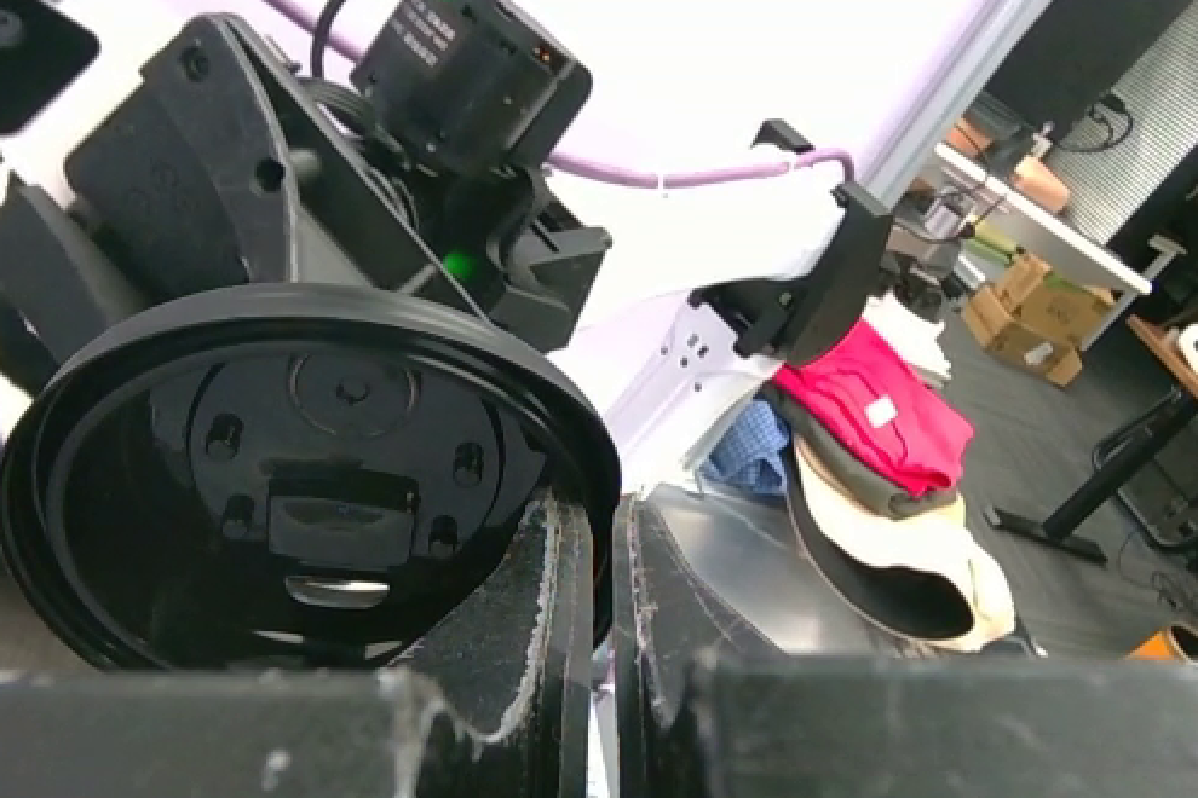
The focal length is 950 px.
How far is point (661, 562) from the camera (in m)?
0.109
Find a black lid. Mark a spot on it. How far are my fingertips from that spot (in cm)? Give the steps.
Where the fingertips would meet: at (598, 511), depth ≈ 14.9 cm
Black lid: at (269, 475), depth ≈ 14.7 cm
Forward = object depth - fingertip depth = 14.7 - 14.9 = -0.2 cm
Right of the fingertips ≈ -5.1 cm
Down from the fingertips ≈ -0.6 cm
Total distance = sqrt(forward^2 + right^2 + down^2) = sqrt((-0.2)^2 + (-5.1)^2 + (-0.6)^2) = 5.1 cm
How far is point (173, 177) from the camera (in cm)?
23.2
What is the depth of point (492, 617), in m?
0.092
